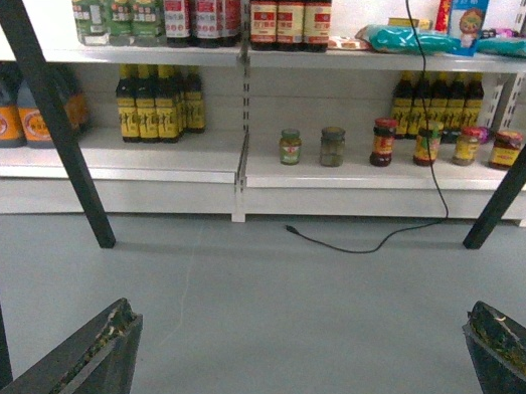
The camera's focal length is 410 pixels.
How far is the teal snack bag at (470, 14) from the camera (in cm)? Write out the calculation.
True size ≈ 8.8 cm
Edges: (450, 11), (484, 16)
Apparent size = √((484 - 450)² + (16 - 11)²) = 34 px
Depth = focal length × true size / apparent size = 410 × 8.8 / 34 = 106.1 cm
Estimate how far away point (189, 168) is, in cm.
116.8
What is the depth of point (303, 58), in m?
1.018
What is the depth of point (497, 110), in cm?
148.3
